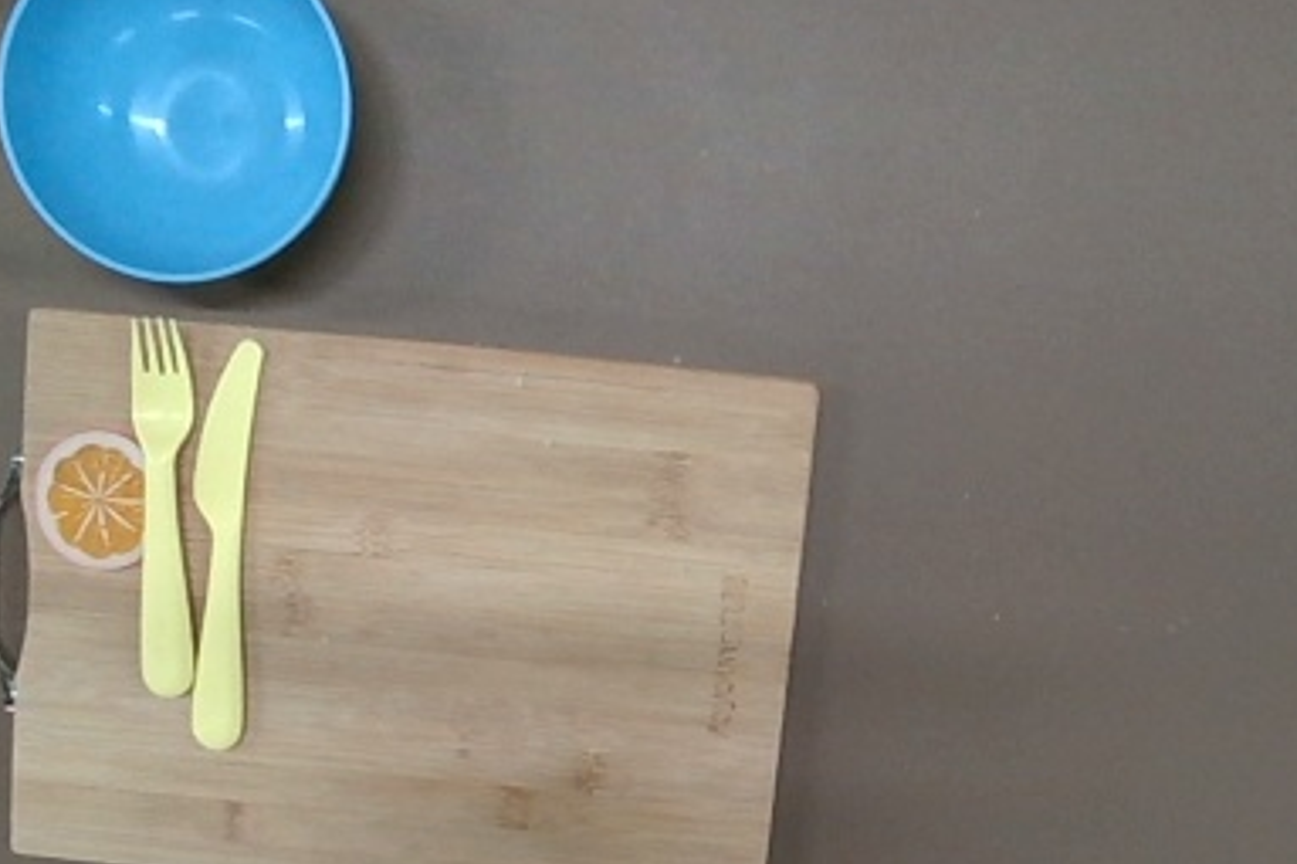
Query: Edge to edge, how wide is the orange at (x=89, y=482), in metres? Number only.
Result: 0.047
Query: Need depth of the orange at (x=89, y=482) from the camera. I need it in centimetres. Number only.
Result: 54.7
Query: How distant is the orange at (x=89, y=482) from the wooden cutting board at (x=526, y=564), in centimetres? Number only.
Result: 18.6
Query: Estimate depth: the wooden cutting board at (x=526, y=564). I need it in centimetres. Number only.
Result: 55.2
